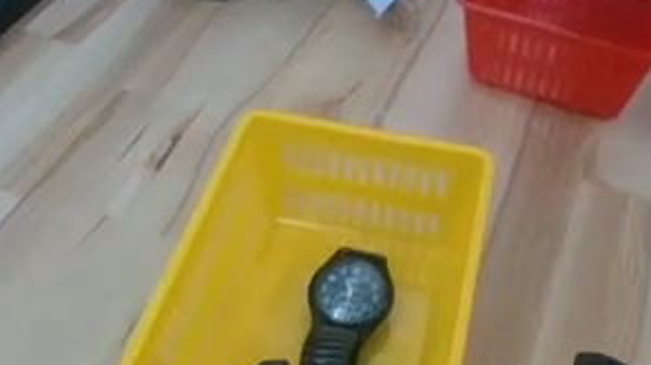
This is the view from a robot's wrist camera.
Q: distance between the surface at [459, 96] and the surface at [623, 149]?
A string stretched from the surface at [459, 96] to the surface at [623, 149] would measure 3.8 inches.

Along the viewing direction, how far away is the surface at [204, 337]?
Measured from the camera, the surface at [204, 337] is 11.6 inches away.

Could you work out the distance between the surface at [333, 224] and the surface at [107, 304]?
A straight line from the surface at [333, 224] to the surface at [107, 304] would be 4.4 inches long.

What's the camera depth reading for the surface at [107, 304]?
In this image, the depth of the surface at [107, 304] is roughly 12.9 inches.

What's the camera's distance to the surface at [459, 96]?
Measured from the camera, the surface at [459, 96] is 16.7 inches away.

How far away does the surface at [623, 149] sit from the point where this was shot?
The surface at [623, 149] is at a depth of 15.4 inches.

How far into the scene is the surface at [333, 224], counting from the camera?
The distance from the camera to the surface at [333, 224] is 13.8 inches.

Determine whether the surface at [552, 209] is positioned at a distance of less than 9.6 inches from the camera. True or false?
False.

